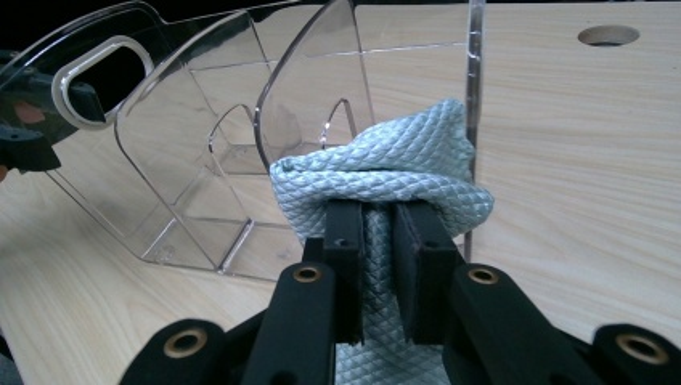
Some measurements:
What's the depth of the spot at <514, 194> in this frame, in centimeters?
23.3 centimeters.
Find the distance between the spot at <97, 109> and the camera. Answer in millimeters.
220 millimeters.
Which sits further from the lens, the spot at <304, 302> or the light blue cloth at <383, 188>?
The light blue cloth at <383, 188>.
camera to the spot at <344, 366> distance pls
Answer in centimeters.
8.8 centimeters.
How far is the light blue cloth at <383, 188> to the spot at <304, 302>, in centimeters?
3.8 centimeters.
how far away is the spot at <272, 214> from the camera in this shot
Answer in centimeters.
27.6 centimeters.
